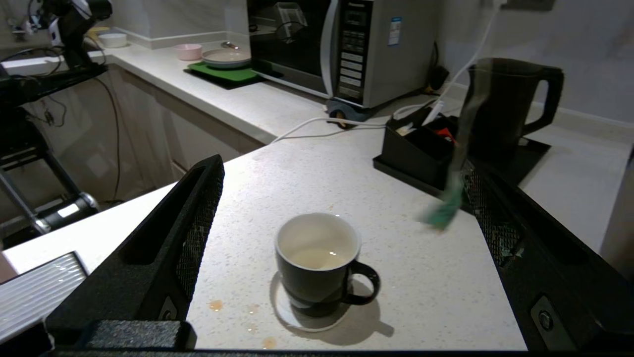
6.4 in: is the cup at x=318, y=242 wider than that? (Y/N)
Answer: N.
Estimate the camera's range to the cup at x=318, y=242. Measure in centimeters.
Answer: Estimated at 38.0 cm.
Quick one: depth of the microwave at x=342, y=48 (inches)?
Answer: 29.6 in from the camera.
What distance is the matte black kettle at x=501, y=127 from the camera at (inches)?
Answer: Around 24.2 in.
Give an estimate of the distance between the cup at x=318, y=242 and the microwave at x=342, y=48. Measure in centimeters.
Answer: Looks like 53.7 cm.
